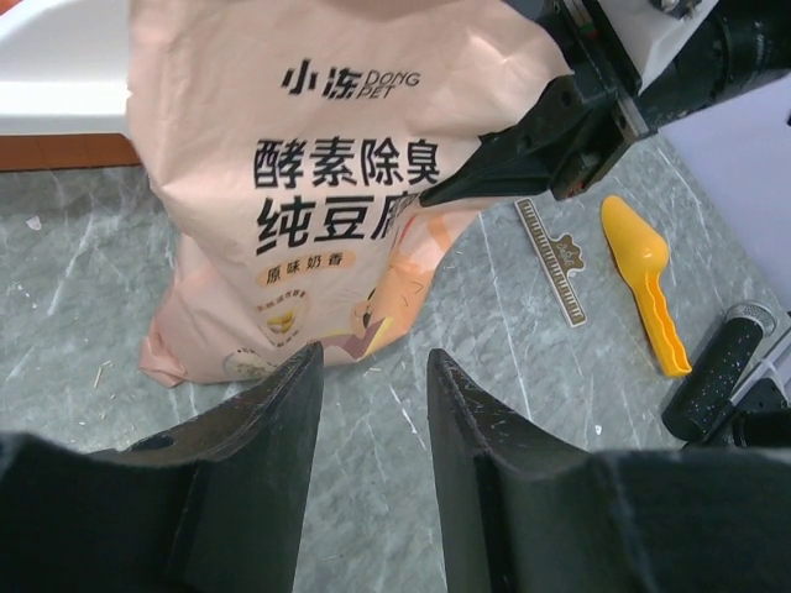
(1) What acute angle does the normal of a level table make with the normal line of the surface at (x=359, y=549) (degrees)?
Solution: 0
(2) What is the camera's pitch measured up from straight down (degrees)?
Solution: 32
